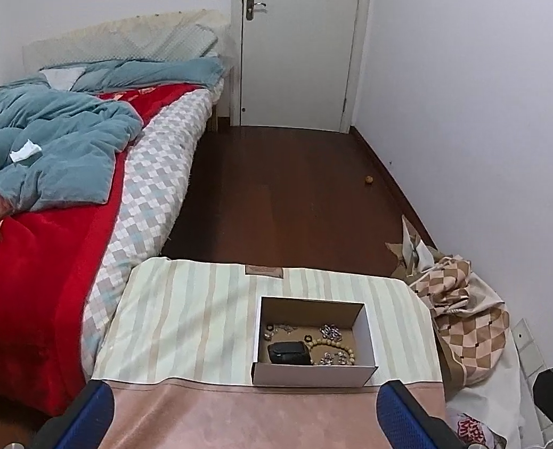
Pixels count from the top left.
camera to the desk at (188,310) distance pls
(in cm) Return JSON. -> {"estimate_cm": 54.3}
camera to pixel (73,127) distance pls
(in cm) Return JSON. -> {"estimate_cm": 88.0}
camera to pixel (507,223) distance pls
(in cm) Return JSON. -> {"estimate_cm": 92.5}
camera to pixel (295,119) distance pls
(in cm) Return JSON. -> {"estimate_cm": 249.3}
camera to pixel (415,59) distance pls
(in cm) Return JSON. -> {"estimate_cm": 148.5}
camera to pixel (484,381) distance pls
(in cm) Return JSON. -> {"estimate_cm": 75.7}
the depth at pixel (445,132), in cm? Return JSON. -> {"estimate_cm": 130.5}
